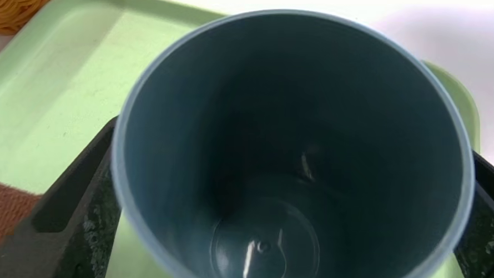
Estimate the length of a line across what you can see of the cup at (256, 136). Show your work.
True size: about 6.8 cm
Edges: (157, 57), (429, 275)
Apparent size = sqrt((429 - 157)^2 + (275 - 57)^2) = 349 px
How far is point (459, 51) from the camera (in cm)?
23.0
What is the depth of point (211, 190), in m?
0.144
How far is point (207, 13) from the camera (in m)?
0.230
